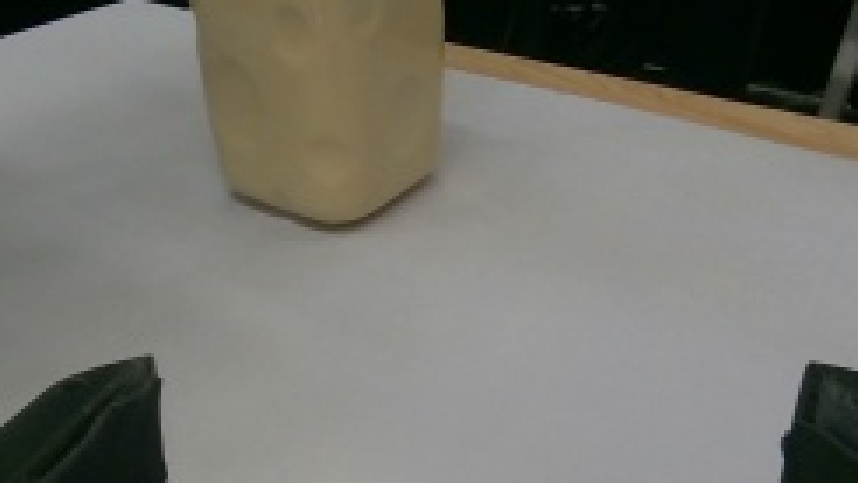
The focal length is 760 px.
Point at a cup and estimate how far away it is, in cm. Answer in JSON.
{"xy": [330, 61], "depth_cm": 27.4}
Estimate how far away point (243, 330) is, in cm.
27.4
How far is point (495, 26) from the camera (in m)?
1.522
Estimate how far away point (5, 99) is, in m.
0.463
